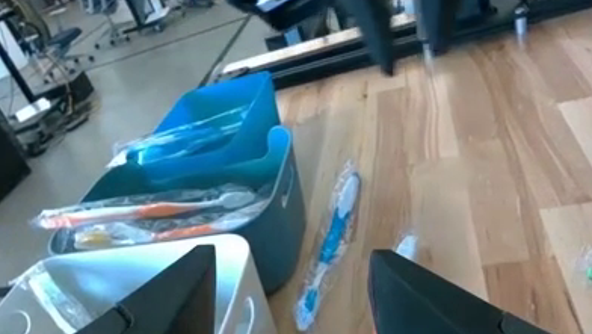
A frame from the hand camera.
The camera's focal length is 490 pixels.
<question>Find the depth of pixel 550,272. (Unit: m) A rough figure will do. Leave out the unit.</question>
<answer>0.31</answer>
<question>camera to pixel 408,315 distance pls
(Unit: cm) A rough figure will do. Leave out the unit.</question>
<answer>9</answer>
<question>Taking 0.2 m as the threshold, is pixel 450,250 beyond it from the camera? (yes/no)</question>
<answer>yes</answer>
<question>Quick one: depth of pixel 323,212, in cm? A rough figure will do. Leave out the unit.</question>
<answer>44</answer>
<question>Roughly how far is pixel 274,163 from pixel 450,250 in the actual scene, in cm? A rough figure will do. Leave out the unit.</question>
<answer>17</answer>
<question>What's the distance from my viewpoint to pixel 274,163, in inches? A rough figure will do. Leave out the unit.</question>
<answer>18</answer>
